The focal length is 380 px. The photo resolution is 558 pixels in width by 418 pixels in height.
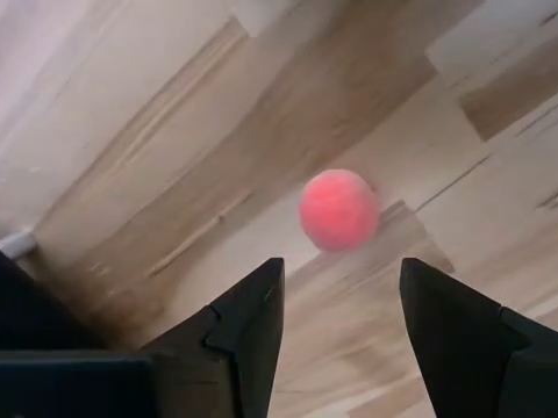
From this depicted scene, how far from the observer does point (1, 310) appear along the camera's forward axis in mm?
188

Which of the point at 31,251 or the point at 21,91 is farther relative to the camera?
the point at 31,251

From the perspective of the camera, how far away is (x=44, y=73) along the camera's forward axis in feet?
0.56

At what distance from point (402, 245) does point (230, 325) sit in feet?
0.40

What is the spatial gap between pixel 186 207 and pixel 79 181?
0.05 meters

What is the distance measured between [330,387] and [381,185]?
0.12 m

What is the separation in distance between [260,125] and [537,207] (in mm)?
123

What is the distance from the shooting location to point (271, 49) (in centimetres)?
14.8

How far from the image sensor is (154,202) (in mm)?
185

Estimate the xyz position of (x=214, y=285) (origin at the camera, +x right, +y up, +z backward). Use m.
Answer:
(-0.032, -0.039, -0.196)

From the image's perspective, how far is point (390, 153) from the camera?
0.506 feet

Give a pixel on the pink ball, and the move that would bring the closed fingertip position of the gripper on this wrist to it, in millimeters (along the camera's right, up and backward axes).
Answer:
(337, 209), offset (5, 20, -54)

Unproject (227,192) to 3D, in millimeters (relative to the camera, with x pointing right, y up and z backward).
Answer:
(-23, 8, -176)

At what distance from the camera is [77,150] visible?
0.600ft

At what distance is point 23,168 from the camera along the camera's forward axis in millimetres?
192

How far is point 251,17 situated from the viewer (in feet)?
0.48

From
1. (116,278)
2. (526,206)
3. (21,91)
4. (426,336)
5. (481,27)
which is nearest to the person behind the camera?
(426,336)

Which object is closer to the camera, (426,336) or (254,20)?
(426,336)
